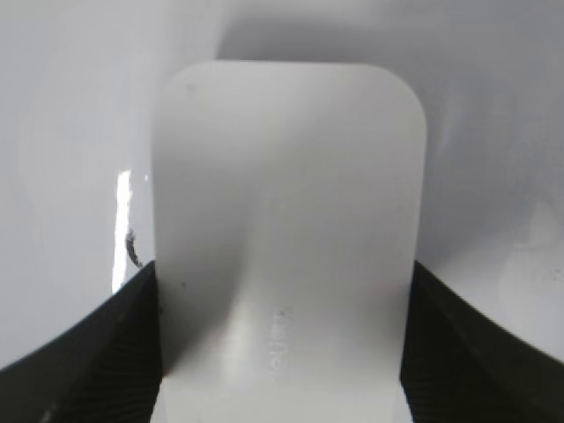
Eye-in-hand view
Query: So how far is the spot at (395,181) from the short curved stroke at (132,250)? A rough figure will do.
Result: The real-world distance between the spot at (395,181) and the short curved stroke at (132,250) is approximately 12 cm.
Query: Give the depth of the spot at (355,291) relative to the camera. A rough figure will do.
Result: The spot at (355,291) appears at a camera distance of 10 cm.
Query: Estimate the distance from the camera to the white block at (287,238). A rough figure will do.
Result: The picture puts the white block at (287,238) at a depth of 10 cm.
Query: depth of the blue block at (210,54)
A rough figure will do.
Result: I don't see any blue block in this image.
